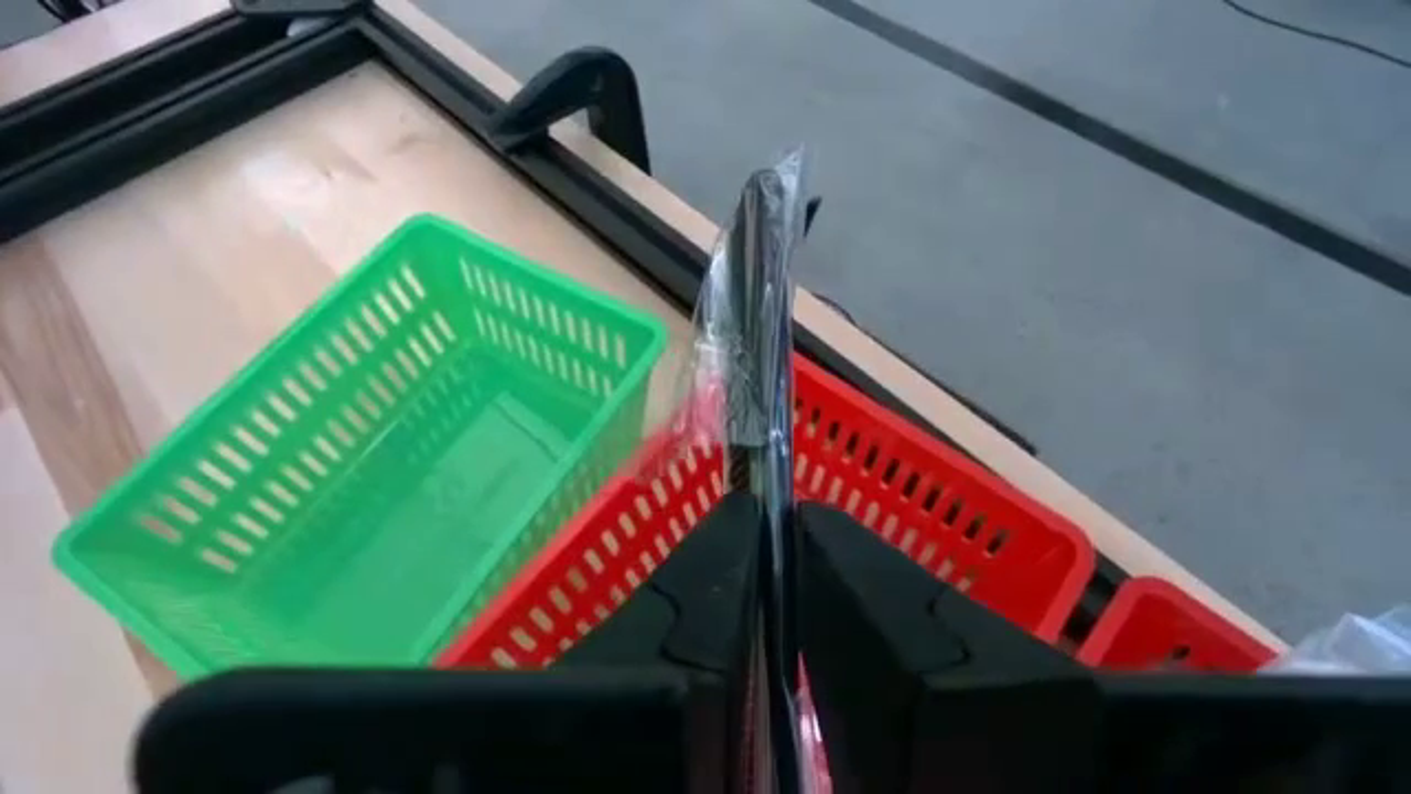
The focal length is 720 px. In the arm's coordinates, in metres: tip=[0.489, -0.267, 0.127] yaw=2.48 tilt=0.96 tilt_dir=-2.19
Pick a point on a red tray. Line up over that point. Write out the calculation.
Red tray: pixel (982, 537)
Where the gripper would land: (767, 706)
Gap right in the picture: about 0.063 m
Gap up in the picture: about 0.038 m
Picture right, in the arm's axes = (cos(yaw), sin(yaw)) = (cos(2.48), sin(2.48)) = (-0.789, 0.614)
Picture up, in the arm's axes = (-sin(yaw), cos(yaw)) = (-0.614, -0.789)
Move = gap right * picture right + gap up * picture up = 0.063 * (-0.789, 0.614) + 0.038 * (-0.614, -0.789) = (-0.073, 0.009) m
Goal = tip + move = (0.489, -0.267) + (-0.073, 0.009) = (0.416, -0.258) m
Length of the move = sqrt((-0.073)^2 + 0.009^2) = 0.074 m
Lined up before the move (within 0.02 m)? 0.074 >= 0.02, so no
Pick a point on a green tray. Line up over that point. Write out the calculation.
Green tray: pixel (349, 497)
Where the gripper would land: (767, 706)
Gap right in the picture: about -0.151 m
Gap up in the picture: about 0.073 m
Picture right, in the arm's axes = (cos(yaw), sin(yaw)) = (cos(2.48), sin(2.48)) = (-0.789, 0.614)
Picture up, in the arm's axes = (-sin(yaw), cos(yaw)) = (-0.614, -0.789)
Move = gap right * picture right + gap up * picture up = -0.151 * (-0.789, 0.614) + 0.073 * (-0.614, -0.789) = (0.074, -0.150) m
Goal = tip + move = (0.489, -0.267) + (0.074, -0.150) = (0.563, -0.417) m
Length of the move = sqrt(0.074^2 + (-0.150)^2) = 0.167 m
Lined up before the move (within 0.02 m)? 0.167 >= 0.02, so no
